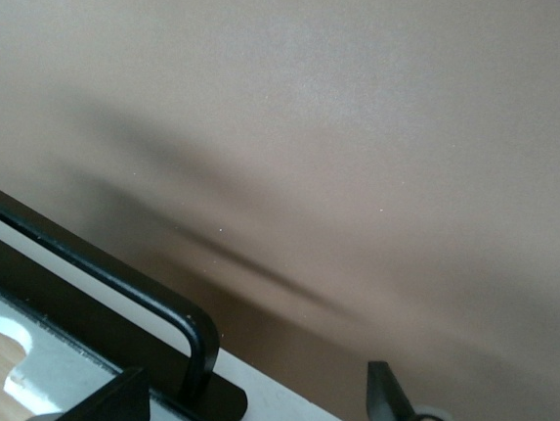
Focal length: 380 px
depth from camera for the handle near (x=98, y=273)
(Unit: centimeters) 14.9
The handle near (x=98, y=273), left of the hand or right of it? left
